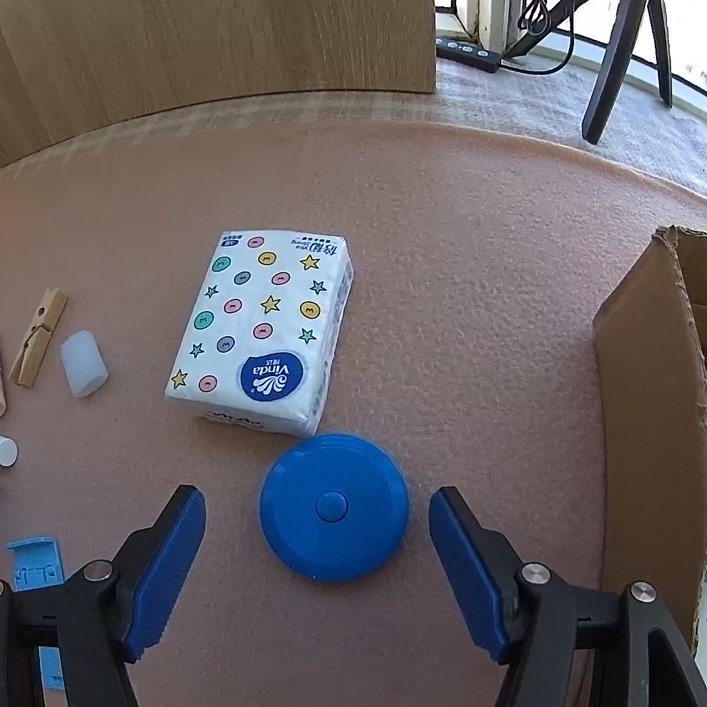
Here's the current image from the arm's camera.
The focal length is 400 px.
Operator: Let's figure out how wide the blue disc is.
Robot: 4.9 cm
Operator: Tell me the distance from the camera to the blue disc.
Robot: 12.6 cm
